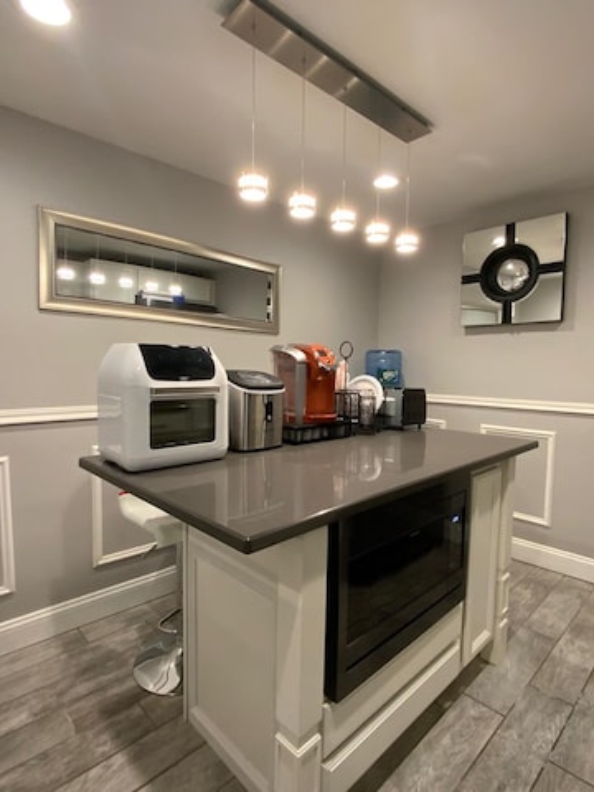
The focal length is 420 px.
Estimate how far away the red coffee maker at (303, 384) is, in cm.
171.7
